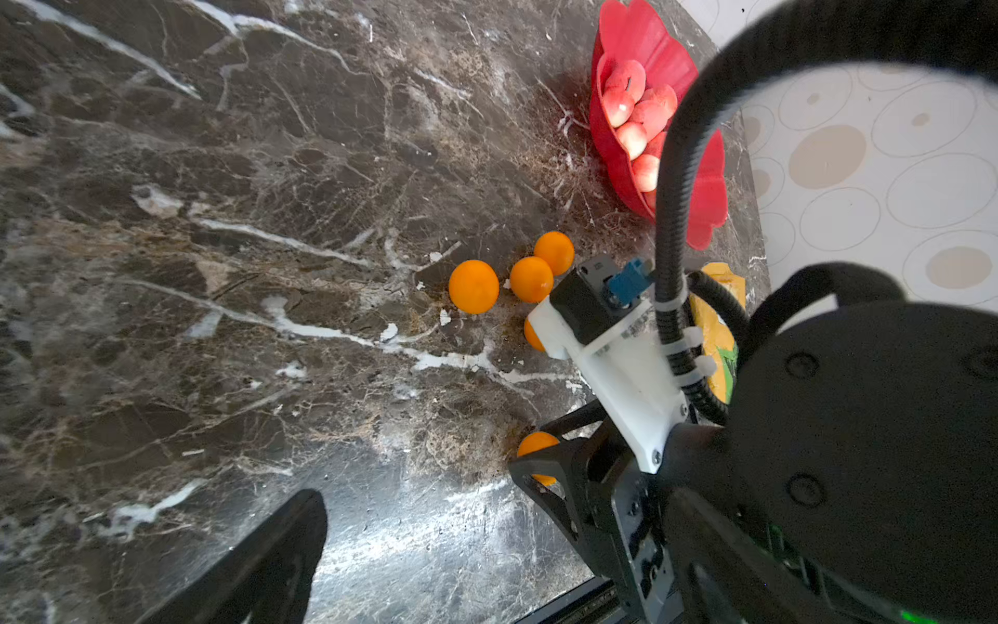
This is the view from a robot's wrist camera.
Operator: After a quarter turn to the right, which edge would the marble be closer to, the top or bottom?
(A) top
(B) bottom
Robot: A
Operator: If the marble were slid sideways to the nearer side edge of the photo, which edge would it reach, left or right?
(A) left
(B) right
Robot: A
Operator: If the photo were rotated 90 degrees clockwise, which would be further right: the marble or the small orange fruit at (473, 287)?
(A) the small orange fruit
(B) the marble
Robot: B
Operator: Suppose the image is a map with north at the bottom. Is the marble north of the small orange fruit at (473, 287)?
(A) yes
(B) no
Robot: B
